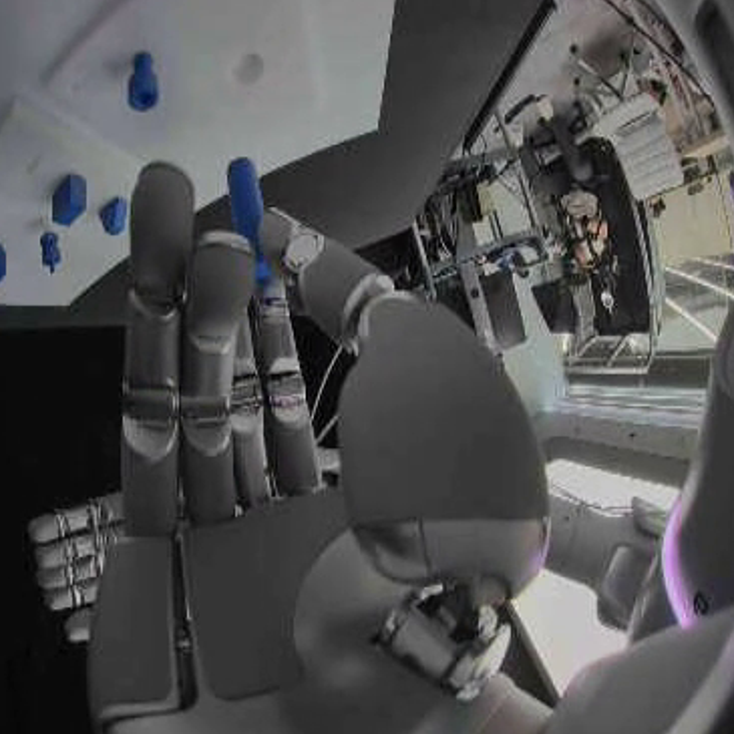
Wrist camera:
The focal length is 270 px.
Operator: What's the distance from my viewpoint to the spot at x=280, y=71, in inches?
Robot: Estimated at 4.1 inches.
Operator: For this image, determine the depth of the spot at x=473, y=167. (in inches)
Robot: The spot at x=473, y=167 sits about 44.3 inches away.
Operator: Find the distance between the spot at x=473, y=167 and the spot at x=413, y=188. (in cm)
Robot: They're about 104.0 centimetres apart.
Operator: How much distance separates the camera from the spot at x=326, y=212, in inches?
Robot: It's 13.4 inches away.
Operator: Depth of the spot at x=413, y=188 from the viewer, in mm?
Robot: Maybe 368 millimetres.
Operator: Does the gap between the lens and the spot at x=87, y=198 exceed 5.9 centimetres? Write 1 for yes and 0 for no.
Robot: 1
